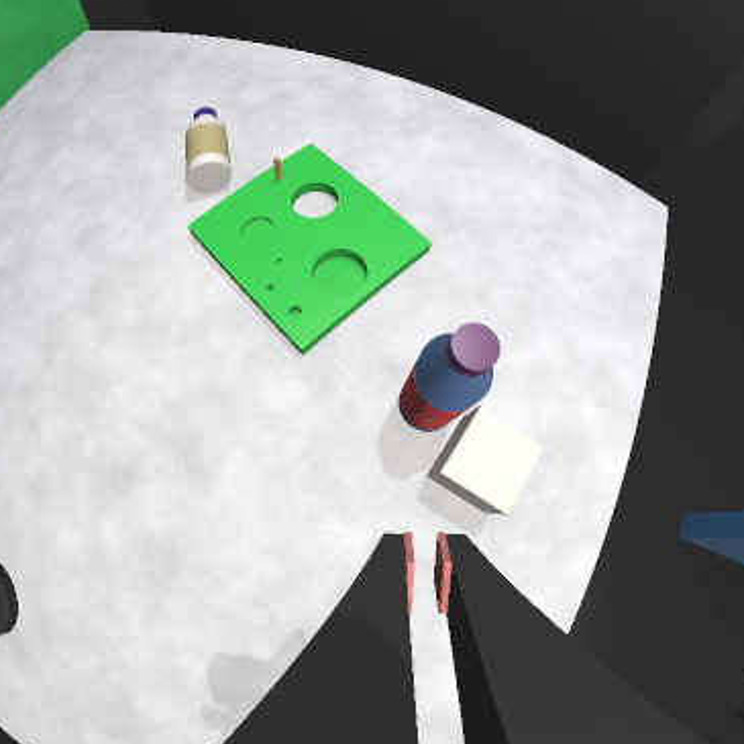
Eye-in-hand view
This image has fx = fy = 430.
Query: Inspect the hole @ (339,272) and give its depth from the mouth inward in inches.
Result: 0.6 inches
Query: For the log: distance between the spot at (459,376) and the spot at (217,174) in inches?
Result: 14.0 inches
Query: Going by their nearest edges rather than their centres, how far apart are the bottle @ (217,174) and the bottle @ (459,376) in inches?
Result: 11.8 inches
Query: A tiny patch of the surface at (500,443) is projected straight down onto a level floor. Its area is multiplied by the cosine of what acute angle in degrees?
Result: 0°
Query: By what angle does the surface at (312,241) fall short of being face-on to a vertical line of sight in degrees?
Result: 0°
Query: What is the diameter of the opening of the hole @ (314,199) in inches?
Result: 2.0 inches
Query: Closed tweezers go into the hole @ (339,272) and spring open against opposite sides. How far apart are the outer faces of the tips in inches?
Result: 2.1 inches
